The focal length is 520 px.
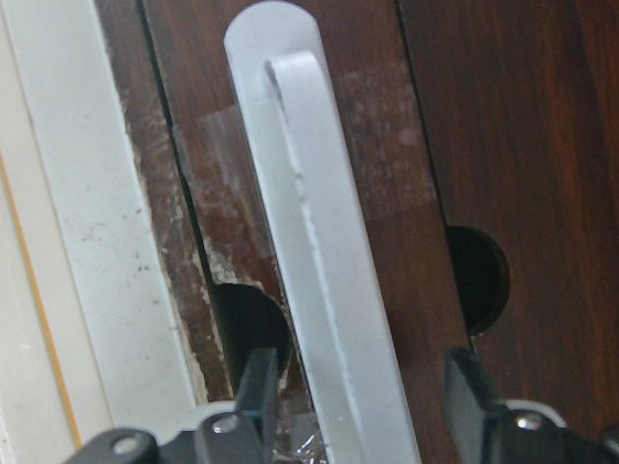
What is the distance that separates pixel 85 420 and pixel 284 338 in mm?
68

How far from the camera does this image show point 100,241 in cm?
16.4

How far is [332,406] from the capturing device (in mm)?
158

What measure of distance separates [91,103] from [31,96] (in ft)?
0.058

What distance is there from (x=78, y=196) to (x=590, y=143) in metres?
0.171

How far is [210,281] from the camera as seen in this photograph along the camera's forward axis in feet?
0.534

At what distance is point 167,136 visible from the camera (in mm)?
159

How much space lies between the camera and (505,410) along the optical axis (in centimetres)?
11.0

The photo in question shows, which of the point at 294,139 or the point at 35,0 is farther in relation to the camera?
the point at 35,0

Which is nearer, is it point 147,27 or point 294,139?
point 294,139

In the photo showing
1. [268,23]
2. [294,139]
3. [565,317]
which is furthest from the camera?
[565,317]

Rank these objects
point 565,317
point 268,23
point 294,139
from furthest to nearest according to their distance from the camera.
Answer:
point 565,317
point 268,23
point 294,139

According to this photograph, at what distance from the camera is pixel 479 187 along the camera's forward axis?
0.173 metres

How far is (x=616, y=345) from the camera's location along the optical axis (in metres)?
0.180

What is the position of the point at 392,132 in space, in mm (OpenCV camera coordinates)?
(27, -32, 168)

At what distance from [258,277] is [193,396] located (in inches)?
1.75

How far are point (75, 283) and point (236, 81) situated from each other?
0.081 metres

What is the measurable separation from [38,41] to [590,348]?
8.20 inches

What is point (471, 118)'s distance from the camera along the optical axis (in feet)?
0.563

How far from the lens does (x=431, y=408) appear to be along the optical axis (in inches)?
6.77

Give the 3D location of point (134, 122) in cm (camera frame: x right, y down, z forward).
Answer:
(-5.3, -3.3, 15.8)

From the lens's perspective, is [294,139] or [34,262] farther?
[34,262]

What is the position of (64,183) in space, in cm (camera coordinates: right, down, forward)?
(-7.6, -1.5, 16.2)
